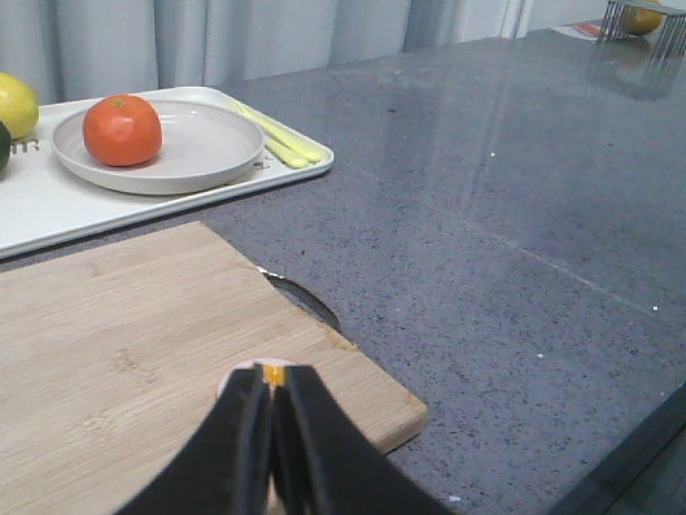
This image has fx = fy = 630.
the on-screen vertical direction for getting the orange located at 122,127 to the tray located at 39,205 is down
If the plate located at 212,143 were picked up and set down at the tray located at 39,205, it would have traveled across the image to the left.
Horizontal centring requires the orange located at 122,127 to move toward the right.
